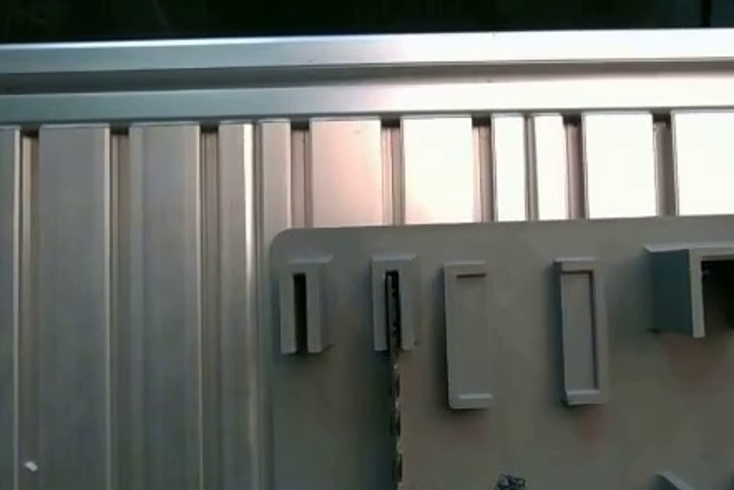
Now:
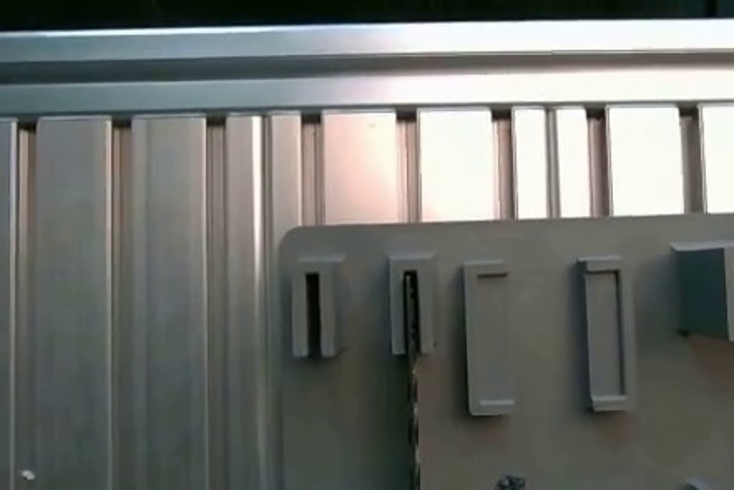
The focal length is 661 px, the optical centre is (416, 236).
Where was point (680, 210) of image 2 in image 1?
[653, 212]
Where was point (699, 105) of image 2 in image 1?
[672, 112]
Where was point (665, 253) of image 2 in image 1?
[637, 254]
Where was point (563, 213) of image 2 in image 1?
[541, 215]
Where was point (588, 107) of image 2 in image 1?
[565, 113]
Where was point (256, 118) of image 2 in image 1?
[247, 126]
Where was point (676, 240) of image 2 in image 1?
[649, 241]
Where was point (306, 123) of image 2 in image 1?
[295, 130]
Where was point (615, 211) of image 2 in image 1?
[591, 214]
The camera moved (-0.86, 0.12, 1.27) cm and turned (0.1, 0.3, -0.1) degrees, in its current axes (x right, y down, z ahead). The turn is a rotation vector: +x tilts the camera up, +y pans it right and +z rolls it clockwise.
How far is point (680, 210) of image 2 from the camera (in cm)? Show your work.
Same point in image 1: (653, 212)
Lens distortion: small
Corrected for the turn = (653, 212) rotated by (-0.1, -0.3, 0.1) degrees = (649, 214)
Disparity in x = 649 − 680 = -31 px
Pixels from centre = 649 − 416 = 233 px
Depth = (focal length × move right − pixels from centre × move ahead) / disparity = (661 × (-0.86) − 233 × 1.27) / (-31) = (-568.46 − 295.91) / (-31) = -864.37 / (-31) = 27.9 cm
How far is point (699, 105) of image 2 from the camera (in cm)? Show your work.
Same point in image 1: (672, 112)
Lens distortion: small
Corrected for the turn = (672, 112) rotated by (-0.1, -0.3, 0.1) degrees = (668, 114)
Disparity in x = 668 − 699 = -31 px
Pixels from centre = 668 − 416 = 252 px
Depth = (focal length × move right − pixels from centre × move ahead) / disparity = (661 × (-0.86) − 252 × 1.27) / (-31) = (-568.46 − 320.04) / (-31) = -888.5 / (-31) = 28.7 cm
